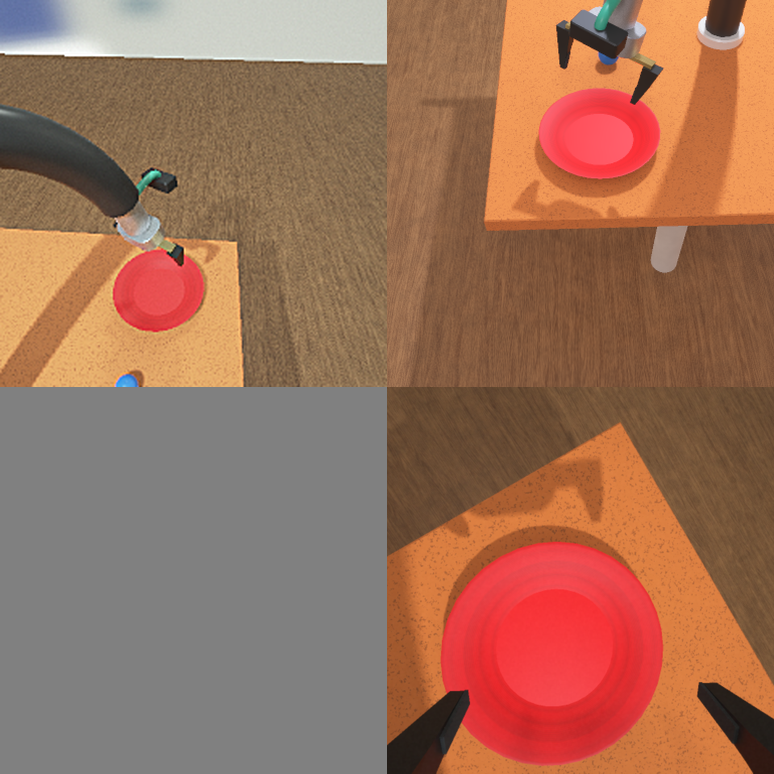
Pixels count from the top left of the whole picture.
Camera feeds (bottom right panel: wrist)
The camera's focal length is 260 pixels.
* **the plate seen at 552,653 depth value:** 25.0 centimetres
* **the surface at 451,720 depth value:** 10.2 centimetres
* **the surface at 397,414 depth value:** 106.2 centimetres
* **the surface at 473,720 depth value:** 21.8 centimetres
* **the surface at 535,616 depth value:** 24.7 centimetres
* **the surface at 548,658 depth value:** 25.0 centimetres
